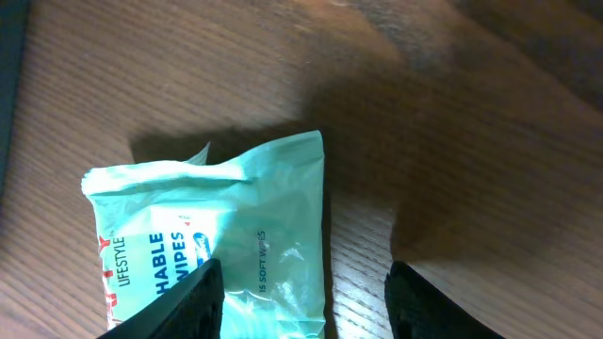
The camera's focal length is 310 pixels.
Query: Could you work out the distance between the spot at pixel <100, 23> and the spot at pixel <172, 60>?
(A) 0.4 in
(B) 1.3 in
(C) 0.9 in
(D) 0.6 in
Result: B
Query: Estimate the real-world distance between the spot at pixel <57, 118> and the spot at pixel <211, 96>.
(A) 0.6 in
(B) 1.4 in
(C) 2.9 in
Result: C
Query: Please report the distance between the lens and the spot at pixel <100, 23>.
(A) 4.5 in
(B) 7.6 in
Result: A
Query: Say the depth of the spot at pixel <54, 109>.
(A) 9.7 in
(B) 5.0 in
Result: B
Query: How far back from the lens is the spot at pixel <406, 159>?
(A) 1.8 in
(B) 3.8 in
(C) 0.4 in
(D) 0.9 in
Result: B
Query: What's the depth of the spot at pixel <57, 118> in this frame?
(A) 5.0 in
(B) 2.4 in
(C) 3.5 in
Result: A
